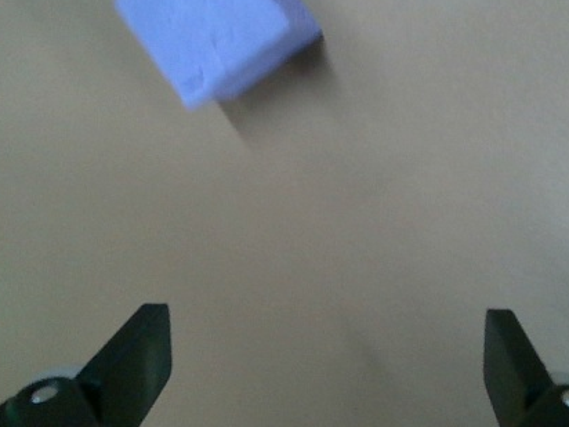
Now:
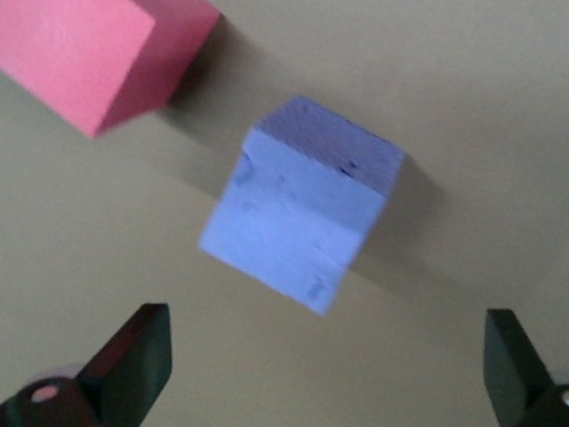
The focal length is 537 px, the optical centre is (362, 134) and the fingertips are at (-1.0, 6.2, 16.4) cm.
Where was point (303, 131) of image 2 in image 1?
out of view
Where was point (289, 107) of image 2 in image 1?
out of view
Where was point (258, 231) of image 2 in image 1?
[172, 10]
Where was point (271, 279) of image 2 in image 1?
[160, 55]
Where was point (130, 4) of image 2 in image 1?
out of view
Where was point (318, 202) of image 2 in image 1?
[234, 6]
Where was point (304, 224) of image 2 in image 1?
[213, 19]
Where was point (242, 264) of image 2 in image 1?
[142, 32]
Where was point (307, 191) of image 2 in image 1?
out of view
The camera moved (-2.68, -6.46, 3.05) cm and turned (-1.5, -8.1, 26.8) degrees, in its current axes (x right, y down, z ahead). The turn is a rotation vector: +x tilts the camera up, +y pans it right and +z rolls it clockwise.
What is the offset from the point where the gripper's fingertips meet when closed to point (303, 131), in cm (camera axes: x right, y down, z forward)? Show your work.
Match in image 1: out of view, so can't triangulate
Depth ≈ 22.2 cm
Right of the camera = (x - centre x) × depth / focal length = (303 - 362) × 22.2 / 537 = -2.4 cm
Down from the camera = (y - centre y) × depth / focal length = (131 - 134) × 22.2 / 537 = -0.1 cm
From the fingertips = (right, down, depth) - fingertips = (-2.4, -0.1, 22.2) - (-1.0, 6.2, 16.4) = (-1.4, -6.3, 5.8) cm
Between the fingers? no
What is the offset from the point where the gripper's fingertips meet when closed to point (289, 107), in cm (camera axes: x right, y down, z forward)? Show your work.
Match in image 1: out of view, so can't triangulate
Depth ≈ 24.0 cm
Right of the camera = (x - centre x) × depth / focal length = (289 - 362) × 24.0 / 537 = -3.3 cm
Down from the camera = (y - centre y) × depth / focal length = (107 - 134) × 24.0 / 537 = -1.2 cm
From the fingertips = (right, down, depth) - fingertips = (-3.3, -1.2, 24.0) - (-1.0, 6.2, 16.4) = (-2.3, -7.4, 7.6) cm
Between the fingers? no
